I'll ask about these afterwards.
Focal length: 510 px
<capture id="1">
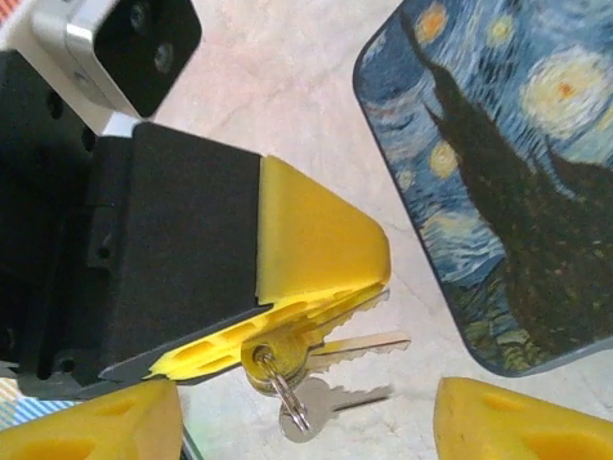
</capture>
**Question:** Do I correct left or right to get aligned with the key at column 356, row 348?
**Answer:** right

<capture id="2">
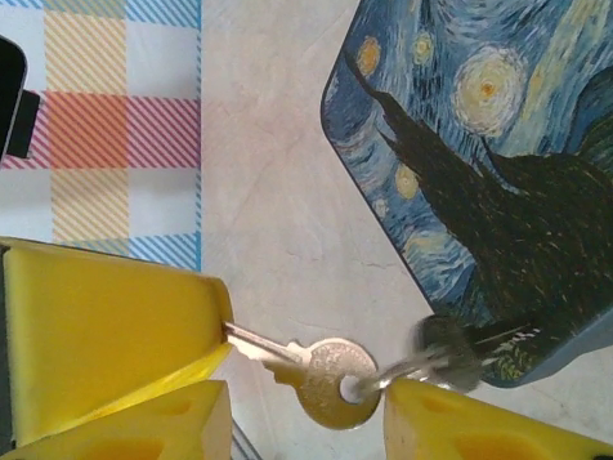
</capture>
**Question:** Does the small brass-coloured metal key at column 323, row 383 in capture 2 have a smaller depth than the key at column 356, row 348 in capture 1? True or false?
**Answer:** True.

